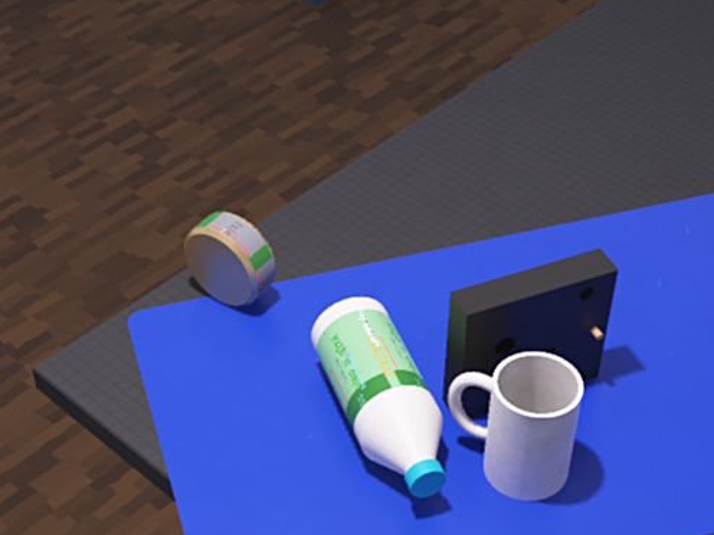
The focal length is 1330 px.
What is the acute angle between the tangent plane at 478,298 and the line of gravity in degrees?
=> 90
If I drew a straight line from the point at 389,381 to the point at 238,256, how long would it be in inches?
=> 7.8
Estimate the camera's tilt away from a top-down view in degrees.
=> 48
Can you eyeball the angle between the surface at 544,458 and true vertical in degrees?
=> 0
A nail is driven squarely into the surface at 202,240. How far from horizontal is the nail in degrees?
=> 2
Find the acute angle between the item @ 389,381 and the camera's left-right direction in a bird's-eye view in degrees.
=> 70
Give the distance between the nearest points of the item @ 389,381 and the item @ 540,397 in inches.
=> 0.3
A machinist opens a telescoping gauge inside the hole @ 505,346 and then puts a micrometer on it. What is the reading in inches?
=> 0.7
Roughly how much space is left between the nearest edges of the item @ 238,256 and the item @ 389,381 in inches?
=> 3.0
